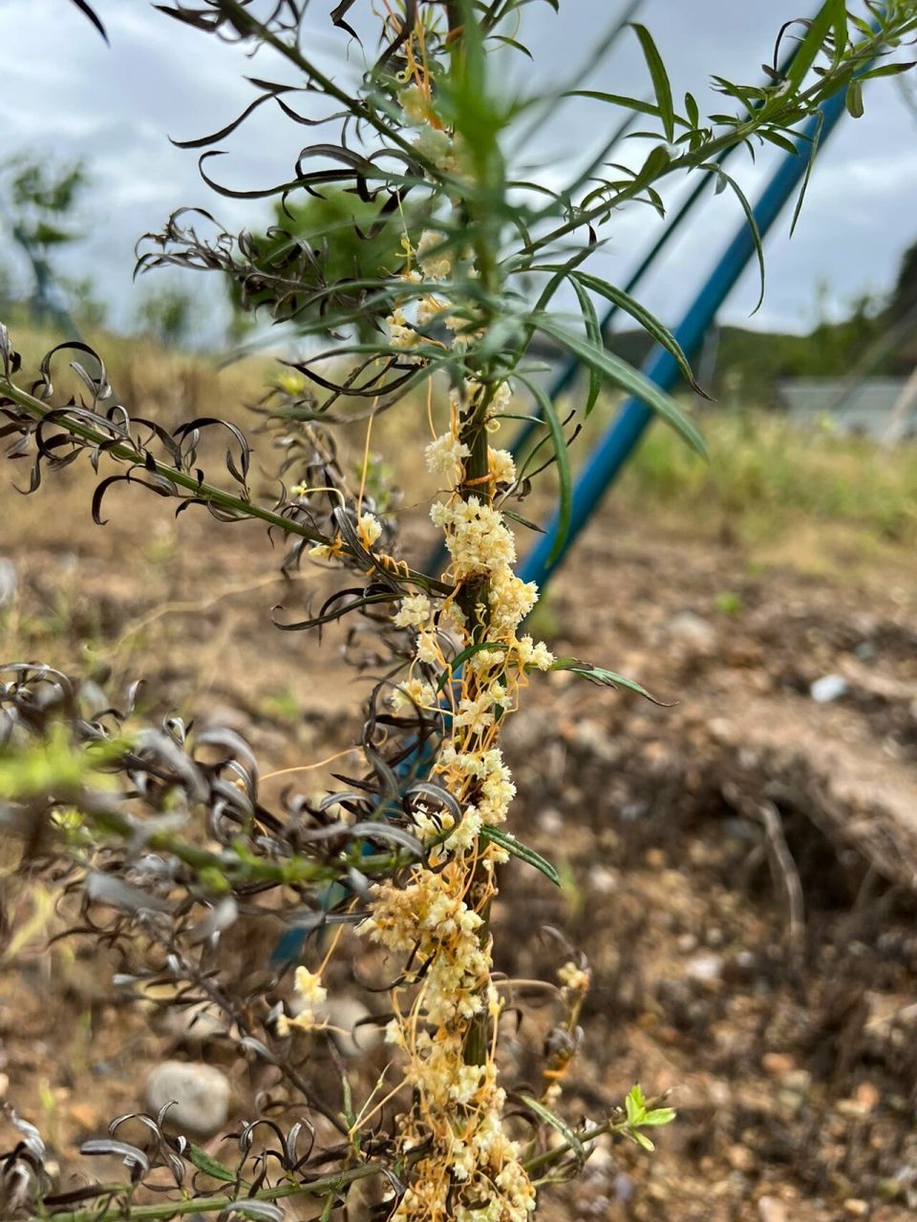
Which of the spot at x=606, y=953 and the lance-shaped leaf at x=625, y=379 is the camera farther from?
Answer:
The farther one is the spot at x=606, y=953.
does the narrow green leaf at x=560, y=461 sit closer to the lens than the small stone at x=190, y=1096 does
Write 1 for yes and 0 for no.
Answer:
1
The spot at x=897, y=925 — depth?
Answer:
85.0 cm, roughly.
